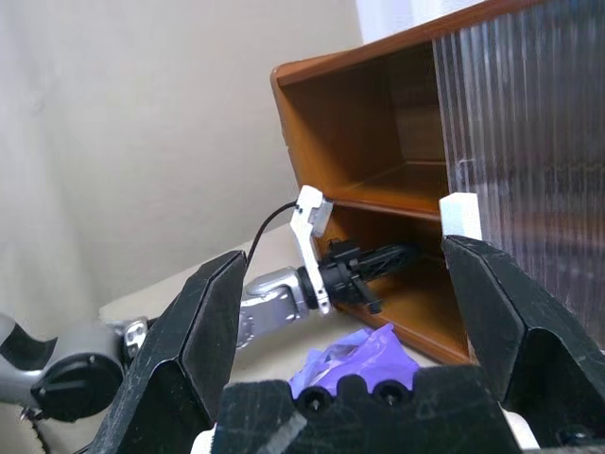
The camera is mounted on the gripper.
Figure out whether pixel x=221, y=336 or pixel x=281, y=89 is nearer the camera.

pixel x=221, y=336

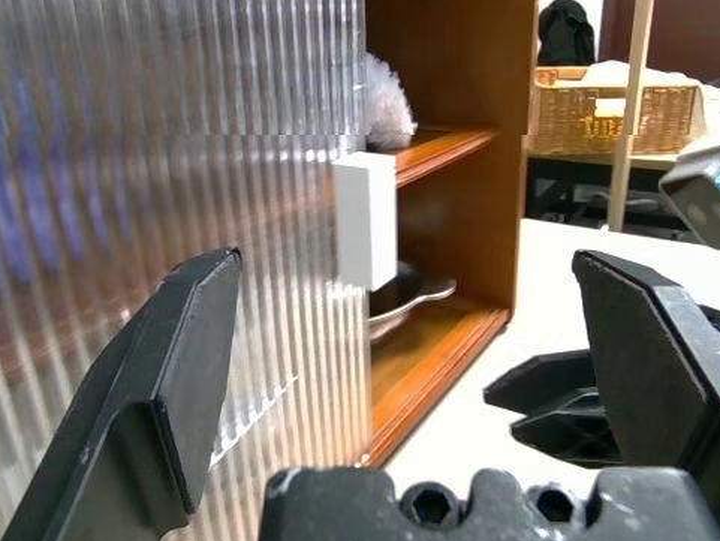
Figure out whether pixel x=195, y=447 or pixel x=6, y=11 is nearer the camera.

pixel x=195, y=447

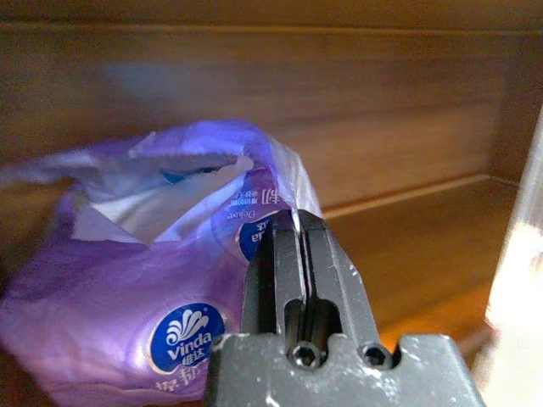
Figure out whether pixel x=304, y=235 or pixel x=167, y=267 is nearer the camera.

pixel x=304, y=235

